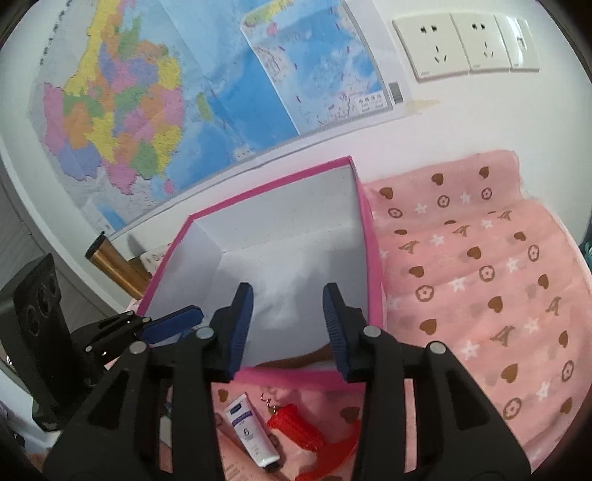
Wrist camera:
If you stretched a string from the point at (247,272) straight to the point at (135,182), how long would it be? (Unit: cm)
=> About 32.0 centimeters, straight-line.
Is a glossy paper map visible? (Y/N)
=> Y
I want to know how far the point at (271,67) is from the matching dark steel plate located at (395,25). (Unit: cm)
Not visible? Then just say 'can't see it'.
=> can't see it
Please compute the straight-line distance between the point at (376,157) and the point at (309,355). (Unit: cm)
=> Just about 26.4 centimeters.
